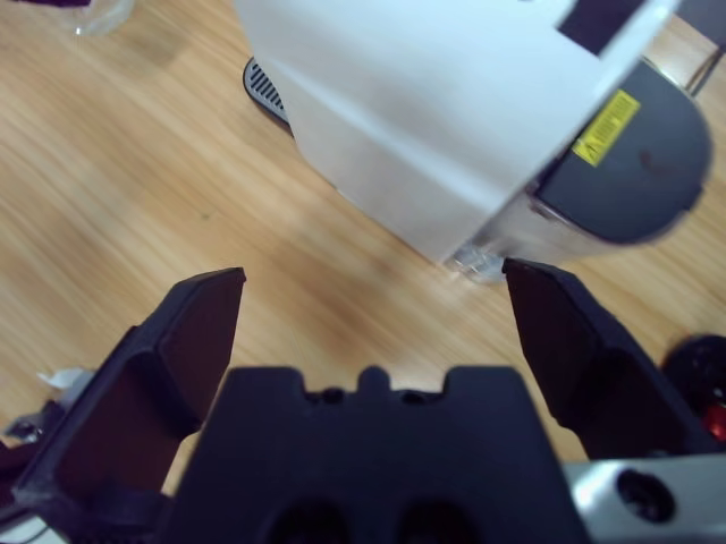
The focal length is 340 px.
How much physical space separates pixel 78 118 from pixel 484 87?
1.342ft

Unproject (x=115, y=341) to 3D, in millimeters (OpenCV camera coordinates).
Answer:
(-235, 49, 305)

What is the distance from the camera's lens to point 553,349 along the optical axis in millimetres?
94

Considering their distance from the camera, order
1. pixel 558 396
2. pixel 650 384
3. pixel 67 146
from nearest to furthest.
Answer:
pixel 650 384
pixel 558 396
pixel 67 146

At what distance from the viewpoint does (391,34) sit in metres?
0.140

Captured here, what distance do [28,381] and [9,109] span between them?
0.939 feet

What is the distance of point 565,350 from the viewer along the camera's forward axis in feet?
0.289

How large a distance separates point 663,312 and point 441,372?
0.225 m

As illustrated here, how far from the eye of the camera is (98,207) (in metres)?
0.323

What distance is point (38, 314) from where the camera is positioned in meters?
0.307

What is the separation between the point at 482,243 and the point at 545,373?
0.506 feet

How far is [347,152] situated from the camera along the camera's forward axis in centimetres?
24.1

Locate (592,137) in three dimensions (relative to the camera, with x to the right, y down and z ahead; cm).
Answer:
(10.7, -7.3, 16.3)

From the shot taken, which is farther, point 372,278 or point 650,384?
point 372,278

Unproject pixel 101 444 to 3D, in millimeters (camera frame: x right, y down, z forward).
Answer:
(-51, 30, 62)

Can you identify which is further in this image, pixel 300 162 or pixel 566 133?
pixel 300 162

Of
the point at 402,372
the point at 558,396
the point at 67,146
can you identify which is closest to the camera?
the point at 558,396

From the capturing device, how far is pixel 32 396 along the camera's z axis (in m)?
0.296

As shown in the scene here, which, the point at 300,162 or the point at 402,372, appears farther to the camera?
the point at 300,162

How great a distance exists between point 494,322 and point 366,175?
0.590ft

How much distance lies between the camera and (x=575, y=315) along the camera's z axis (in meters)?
0.084

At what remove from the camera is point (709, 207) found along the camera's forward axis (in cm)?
33.9

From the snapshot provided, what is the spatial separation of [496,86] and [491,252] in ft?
0.419
